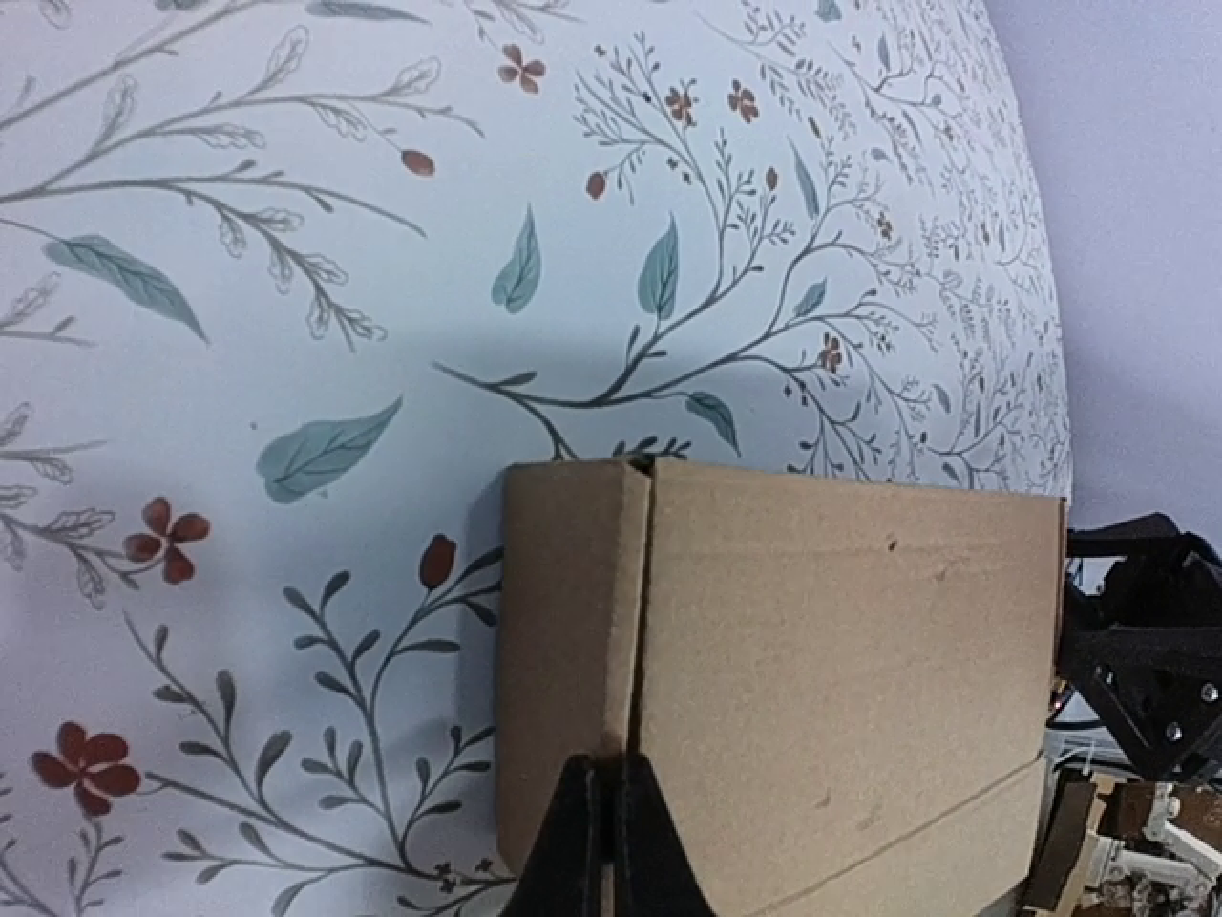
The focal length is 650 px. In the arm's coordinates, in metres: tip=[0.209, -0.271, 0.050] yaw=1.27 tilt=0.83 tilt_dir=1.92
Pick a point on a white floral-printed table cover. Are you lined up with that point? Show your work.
White floral-printed table cover: pixel (346, 256)
Where the gripper would land if lowered vertically: (520, 738)
Error right in the picture ≈ -0.025 m
Error up in the picture ≈ 0.091 m
Picture right, in the arm's axes = (cos(yaw), sin(yaw)) = (cos(1.27), sin(1.27)) = (0.296, 0.955)
Picture up, in the arm's axes = (-sin(yaw), cos(yaw)) = (-0.955, 0.296)
Move = error right × picture right + error up × picture up = -0.025 × (0.296, 0.955) + 0.091 × (-0.955, 0.296) = (-0.094, 0.003) m
Target = tip + move = (0.209, -0.271) + (-0.094, 0.003) = (0.115, -0.268) m
Length of the move = √((-0.094)² + 0.003²) = 0.094 m
Lined up (within 0.02 m)? 0.094 ≥ 0.02, so no
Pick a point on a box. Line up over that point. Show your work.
Box: pixel (821, 654)
Where the gripper would land if lowered vertically: (520, 738)
Error right in the picture ≈ 0.048 m
Error up in the picture ≈ 0.014 m
Picture right, in the arm's axes = (cos(yaw), sin(yaw)) = (cos(1.27), sin(1.27)) = (0.296, 0.955)
Picture up, in the arm's axes = (-sin(yaw), cos(yaw)) = (-0.955, 0.296)
Move = error right × picture right + error up × picture up = 0.048 × (0.296, 0.955) + 0.014 × (-0.955, 0.296) = (0.001, 0.050) m
Target = tip + move = (0.209, -0.271) + (0.001, 0.050) = (0.210, -0.221) m
Length of the move = √(0.001² + 0.050²) = 0.050 m
Lined up before moving (within 0.02 m)? 0.050 ≥ 0.02, so no
